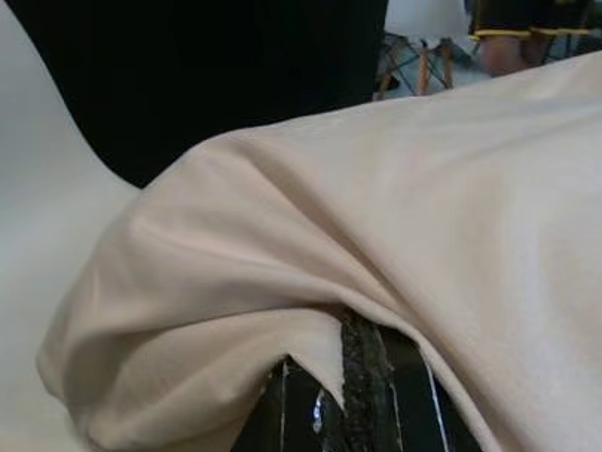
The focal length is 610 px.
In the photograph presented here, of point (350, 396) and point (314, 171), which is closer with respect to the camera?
point (350, 396)

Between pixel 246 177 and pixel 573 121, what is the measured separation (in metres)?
0.077

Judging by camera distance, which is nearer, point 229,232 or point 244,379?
point 244,379

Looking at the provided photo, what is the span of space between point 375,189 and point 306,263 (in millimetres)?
21

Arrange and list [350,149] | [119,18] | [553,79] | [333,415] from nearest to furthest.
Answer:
[333,415], [350,149], [553,79], [119,18]

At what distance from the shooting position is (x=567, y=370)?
0.288ft

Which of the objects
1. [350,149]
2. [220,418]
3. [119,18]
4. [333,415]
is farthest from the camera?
[119,18]

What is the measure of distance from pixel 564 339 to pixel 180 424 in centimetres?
7.0

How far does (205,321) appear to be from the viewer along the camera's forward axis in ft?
0.393

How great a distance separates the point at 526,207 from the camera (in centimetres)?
11.0

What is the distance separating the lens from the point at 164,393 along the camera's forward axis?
12.5 cm

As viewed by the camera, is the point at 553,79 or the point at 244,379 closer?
the point at 244,379

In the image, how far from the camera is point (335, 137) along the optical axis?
5.67 inches

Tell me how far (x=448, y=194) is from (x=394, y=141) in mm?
26

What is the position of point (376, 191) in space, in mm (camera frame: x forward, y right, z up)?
(121, 15, 7)

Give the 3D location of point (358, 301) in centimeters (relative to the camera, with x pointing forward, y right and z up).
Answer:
(10.2, 1.0, -1.3)

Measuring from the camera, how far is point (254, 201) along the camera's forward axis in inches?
5.15

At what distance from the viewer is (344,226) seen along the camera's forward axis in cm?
11.4

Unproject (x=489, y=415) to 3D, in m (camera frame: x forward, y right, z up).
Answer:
(0.084, 0.026, -0.026)

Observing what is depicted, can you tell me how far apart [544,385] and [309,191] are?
58mm

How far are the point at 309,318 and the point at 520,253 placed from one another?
1.45 inches

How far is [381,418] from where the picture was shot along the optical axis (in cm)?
8.0

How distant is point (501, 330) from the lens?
0.092 metres
